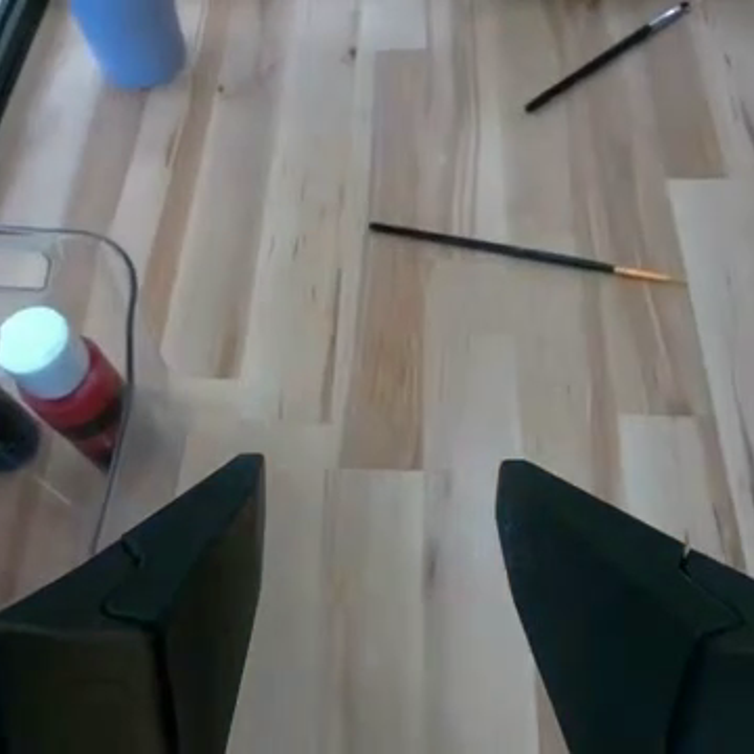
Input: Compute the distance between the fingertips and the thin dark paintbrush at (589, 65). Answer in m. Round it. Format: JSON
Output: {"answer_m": 0.40}
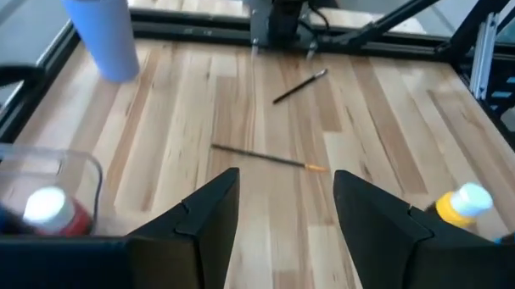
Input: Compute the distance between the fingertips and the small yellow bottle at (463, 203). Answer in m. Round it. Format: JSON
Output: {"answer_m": 0.24}
